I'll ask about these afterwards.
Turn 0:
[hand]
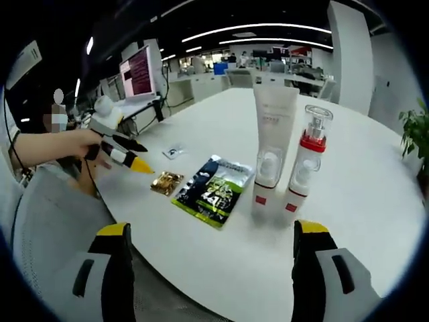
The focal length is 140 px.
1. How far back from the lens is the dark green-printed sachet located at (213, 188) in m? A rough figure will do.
0.28
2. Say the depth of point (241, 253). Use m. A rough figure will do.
0.17
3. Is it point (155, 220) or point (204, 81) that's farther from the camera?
point (204, 81)
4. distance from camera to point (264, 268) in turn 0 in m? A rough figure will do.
0.15
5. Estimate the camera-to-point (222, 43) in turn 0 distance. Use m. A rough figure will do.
4.18
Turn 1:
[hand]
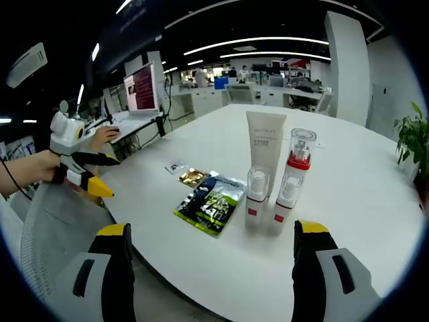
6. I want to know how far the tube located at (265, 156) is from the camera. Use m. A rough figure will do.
0.22
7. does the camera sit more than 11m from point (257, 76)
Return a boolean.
false
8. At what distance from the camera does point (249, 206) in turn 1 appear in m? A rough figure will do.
0.21
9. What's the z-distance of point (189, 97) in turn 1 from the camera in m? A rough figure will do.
3.58
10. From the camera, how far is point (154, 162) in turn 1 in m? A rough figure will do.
0.50
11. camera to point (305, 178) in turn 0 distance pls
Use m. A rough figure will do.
0.13
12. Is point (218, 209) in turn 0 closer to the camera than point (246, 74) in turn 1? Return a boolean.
true
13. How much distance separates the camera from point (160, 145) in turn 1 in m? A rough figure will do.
0.62
